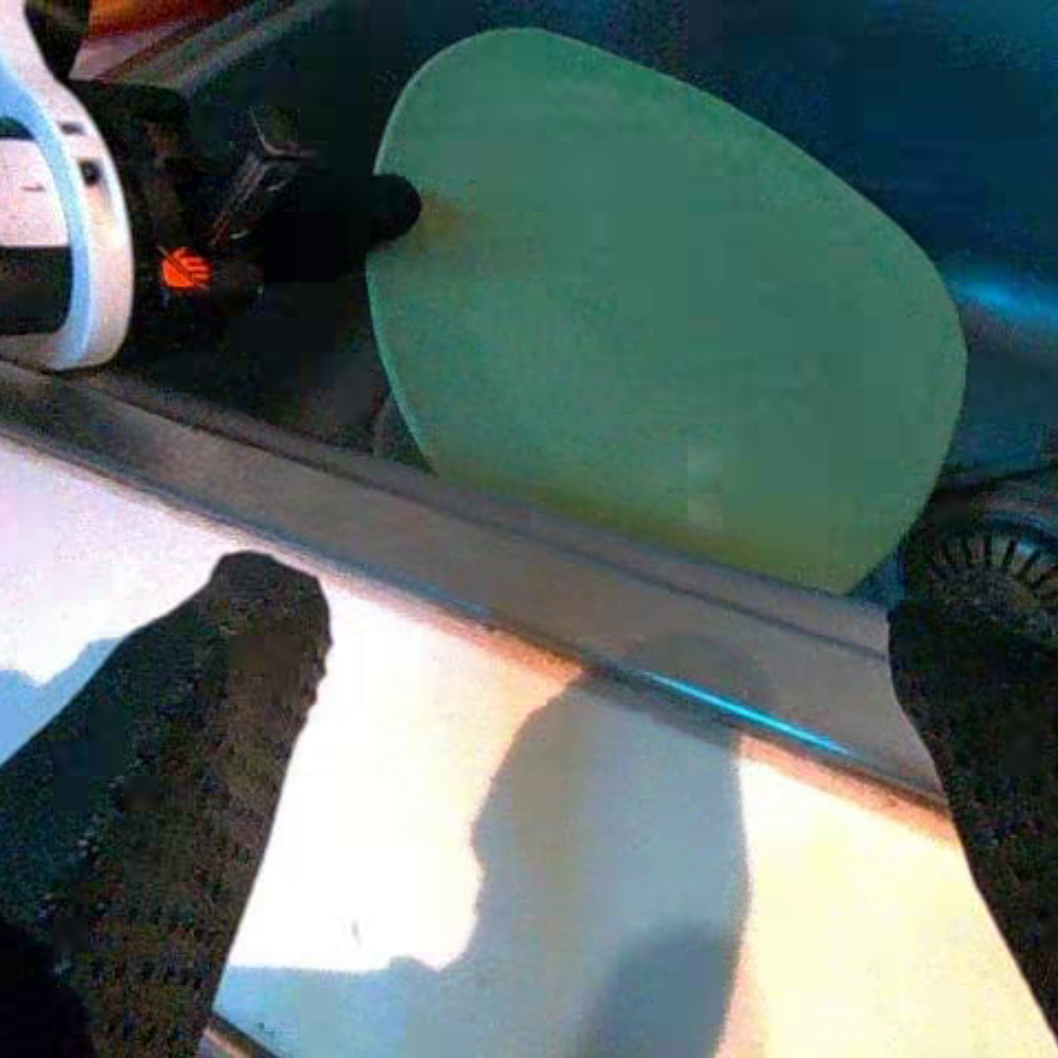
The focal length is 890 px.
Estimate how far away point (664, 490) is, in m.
0.279
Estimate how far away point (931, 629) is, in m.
0.096
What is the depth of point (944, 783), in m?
0.094
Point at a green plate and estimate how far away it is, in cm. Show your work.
Location: (651, 329)
Opposite edges: (415, 231), (959, 396)
Size in the image = √((959 − 415)² + (396 − 231)²) = 568 px
Real size ≈ 19.8 cm
Distance = focal length × real size ÷ size in the image = 890 × 19.8 ÷ 568 = 31.0 cm
